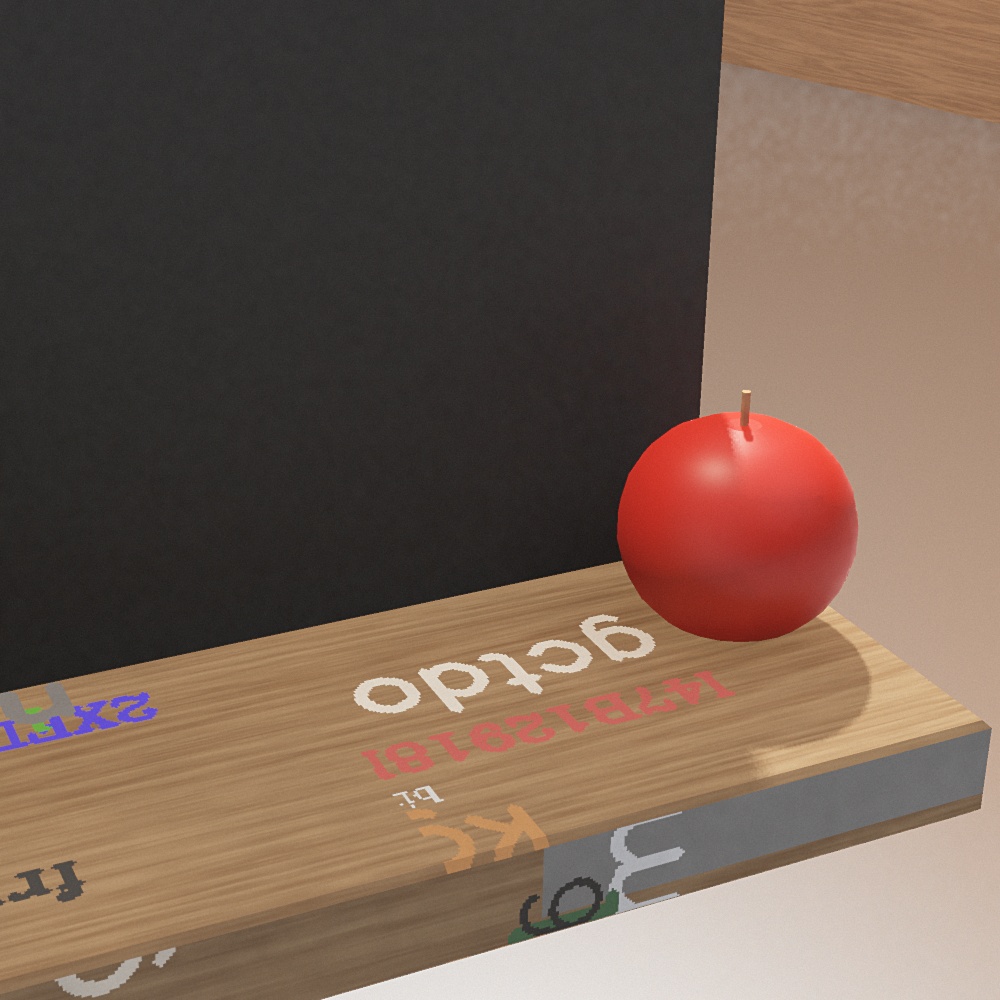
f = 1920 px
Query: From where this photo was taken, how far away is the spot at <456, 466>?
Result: 22.3 inches.
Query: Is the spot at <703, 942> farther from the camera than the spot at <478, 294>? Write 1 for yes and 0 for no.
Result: 1
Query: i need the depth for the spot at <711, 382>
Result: 96.6 inches.
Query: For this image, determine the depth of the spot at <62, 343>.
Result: 19.6 inches.
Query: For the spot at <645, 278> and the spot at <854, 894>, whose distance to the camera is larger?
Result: The spot at <854, 894>.
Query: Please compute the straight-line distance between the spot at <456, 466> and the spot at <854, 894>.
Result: 39.0 inches.
